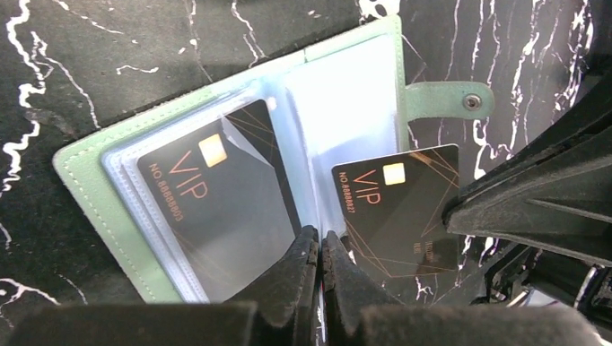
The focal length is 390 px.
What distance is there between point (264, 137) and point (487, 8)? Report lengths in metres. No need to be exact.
roughly 0.18 m
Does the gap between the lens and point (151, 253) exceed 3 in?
yes
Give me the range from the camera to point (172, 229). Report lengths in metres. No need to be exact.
roughly 0.15 m
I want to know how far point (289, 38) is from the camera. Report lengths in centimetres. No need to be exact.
roughly 17 cm
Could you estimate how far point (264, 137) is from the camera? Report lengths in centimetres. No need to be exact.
roughly 16 cm
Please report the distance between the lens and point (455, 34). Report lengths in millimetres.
roughly 232 mm
